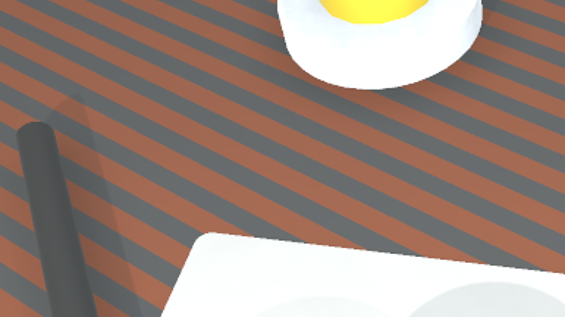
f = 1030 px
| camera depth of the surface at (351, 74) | 0.695 meters. |
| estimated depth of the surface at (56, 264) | 0.616 meters. |
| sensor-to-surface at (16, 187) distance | 0.706 meters. |
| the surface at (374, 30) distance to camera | 0.693 meters. |
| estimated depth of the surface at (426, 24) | 0.687 meters. |
